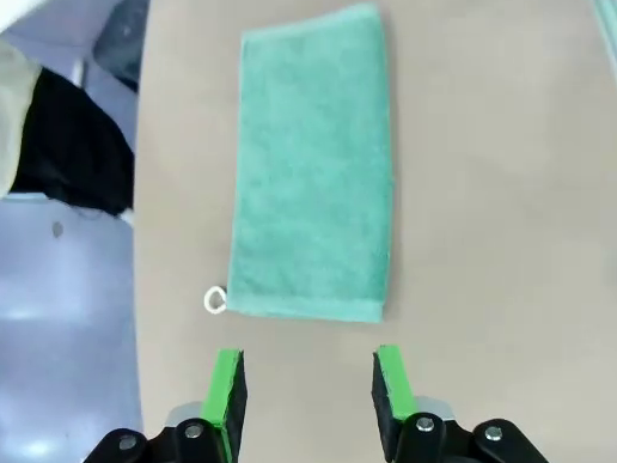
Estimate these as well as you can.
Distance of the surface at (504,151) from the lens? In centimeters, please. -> About 39.5cm.
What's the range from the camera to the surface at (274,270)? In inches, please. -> Roughly 18.0in from the viewpoint.
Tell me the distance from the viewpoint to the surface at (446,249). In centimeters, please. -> Somewhere near 40.5cm.
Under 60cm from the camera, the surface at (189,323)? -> yes
